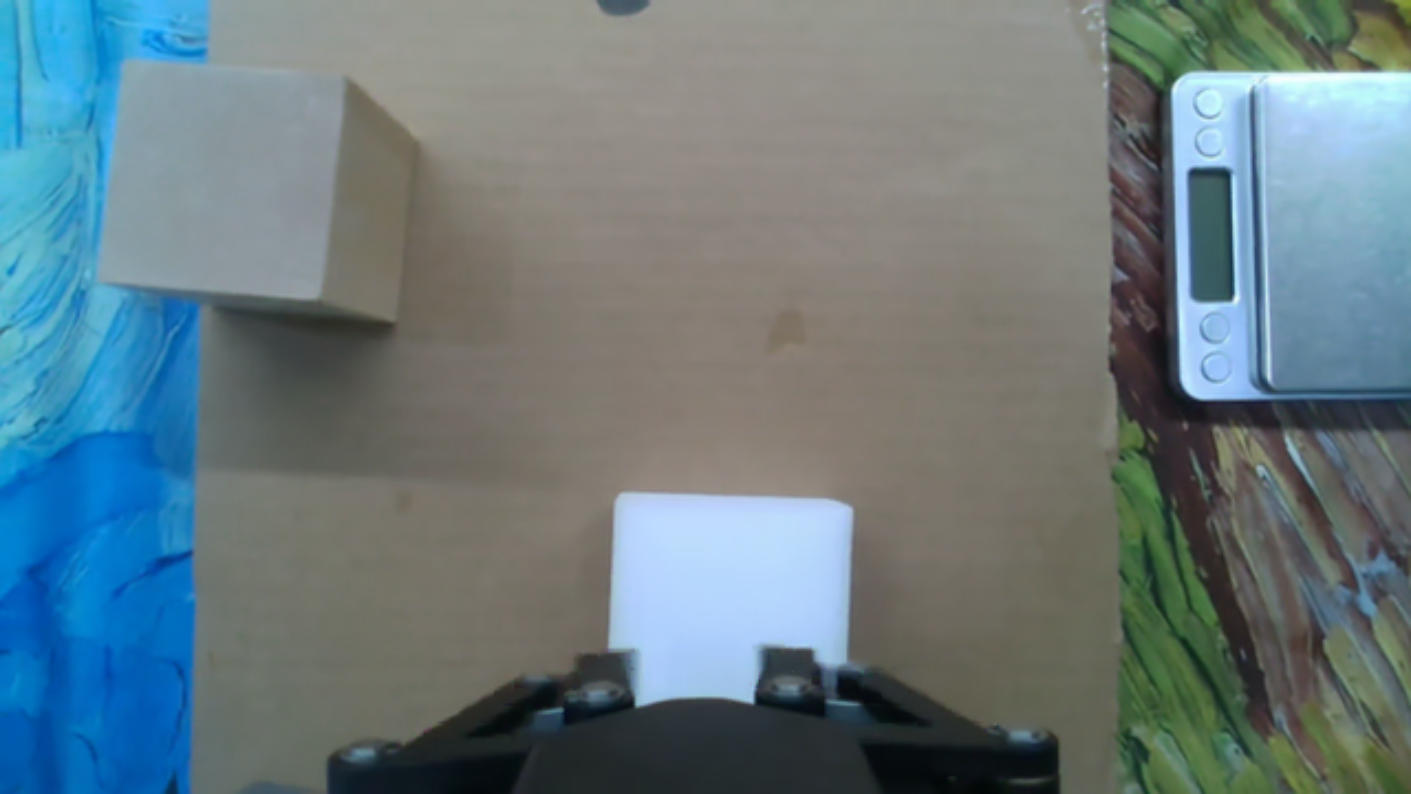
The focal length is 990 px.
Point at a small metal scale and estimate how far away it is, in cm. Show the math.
Location: (1286, 142)
Endpoints: (1288, 73), (1288, 398)
Apparent size = 398 − 73 = 325 px
Actual size ≈ 10.3 cm
Depth = focal length × actual size ÷ apparent size = 990 × 10.3 ÷ 325 = 31.4 cm
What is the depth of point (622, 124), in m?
0.316
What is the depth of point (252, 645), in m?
0.307
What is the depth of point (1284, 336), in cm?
31.5
